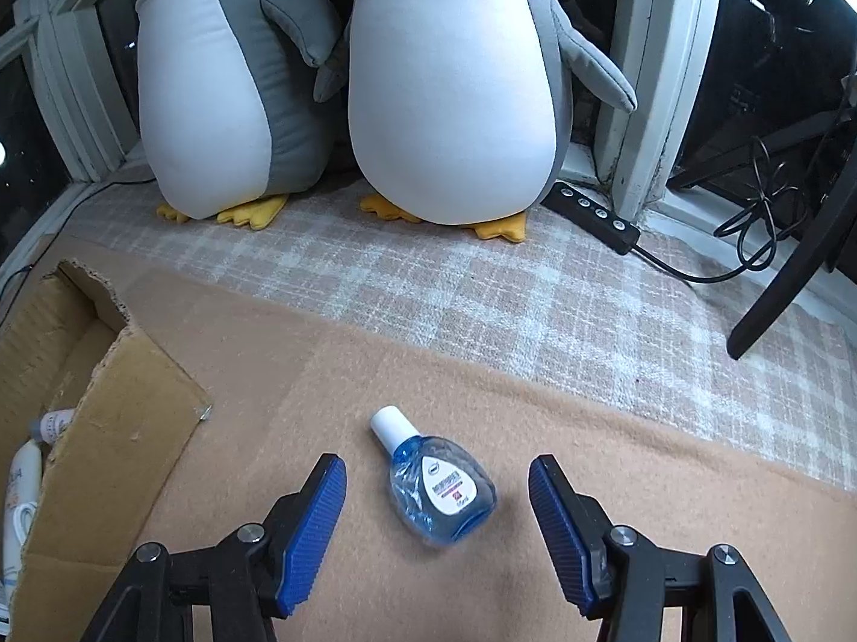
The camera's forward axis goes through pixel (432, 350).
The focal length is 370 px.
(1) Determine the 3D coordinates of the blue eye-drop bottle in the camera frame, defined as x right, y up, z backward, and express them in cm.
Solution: (0.2, -4.2, -11.9)
